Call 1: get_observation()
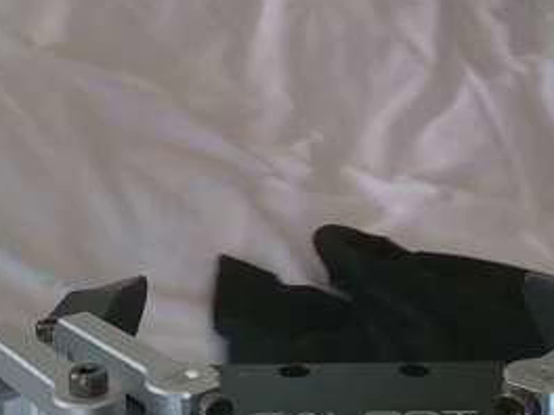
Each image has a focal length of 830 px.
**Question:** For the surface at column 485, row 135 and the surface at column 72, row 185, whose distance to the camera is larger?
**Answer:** The surface at column 485, row 135

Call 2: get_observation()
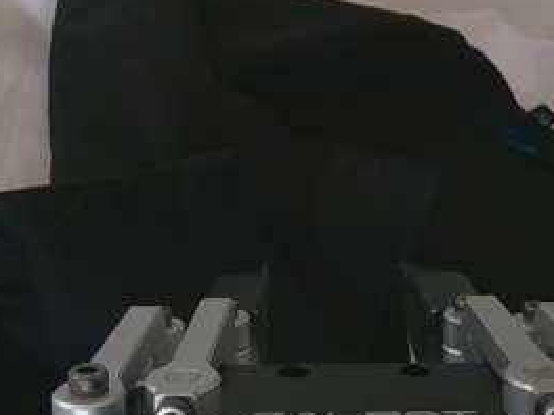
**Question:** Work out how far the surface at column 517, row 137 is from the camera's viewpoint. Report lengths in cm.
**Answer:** 42.8 centimetres

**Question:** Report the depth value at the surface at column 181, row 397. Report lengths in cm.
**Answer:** 12.6 centimetres

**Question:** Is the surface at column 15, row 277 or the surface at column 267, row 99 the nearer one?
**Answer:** The surface at column 15, row 277

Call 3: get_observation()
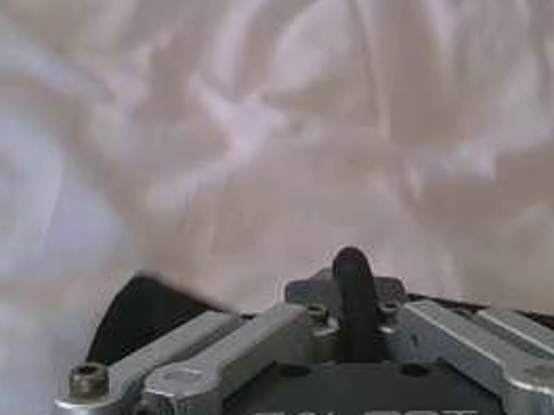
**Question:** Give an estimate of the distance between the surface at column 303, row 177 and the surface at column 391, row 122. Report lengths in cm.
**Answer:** 12.6 centimetres

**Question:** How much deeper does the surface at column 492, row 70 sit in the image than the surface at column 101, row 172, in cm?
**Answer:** 29.8 centimetres

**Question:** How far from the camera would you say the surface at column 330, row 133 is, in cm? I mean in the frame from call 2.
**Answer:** 35.9 centimetres

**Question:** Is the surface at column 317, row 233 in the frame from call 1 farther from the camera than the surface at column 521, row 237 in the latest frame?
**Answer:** Nope

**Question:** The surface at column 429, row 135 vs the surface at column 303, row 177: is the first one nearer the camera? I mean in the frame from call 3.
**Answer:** Nope

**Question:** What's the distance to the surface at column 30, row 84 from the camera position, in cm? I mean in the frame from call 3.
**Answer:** 41.8 centimetres

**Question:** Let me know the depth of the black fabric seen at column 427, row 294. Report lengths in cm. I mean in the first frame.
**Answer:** 40.9 centimetres

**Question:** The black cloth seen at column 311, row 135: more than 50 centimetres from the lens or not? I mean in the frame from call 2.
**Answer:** Nope

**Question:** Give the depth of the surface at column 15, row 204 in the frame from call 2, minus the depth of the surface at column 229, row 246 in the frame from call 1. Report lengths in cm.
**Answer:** -19.1 centimetres

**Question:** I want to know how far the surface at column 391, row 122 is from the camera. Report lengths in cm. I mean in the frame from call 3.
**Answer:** 56.9 centimetres

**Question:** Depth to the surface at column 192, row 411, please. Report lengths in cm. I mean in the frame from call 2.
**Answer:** 12.6 centimetres

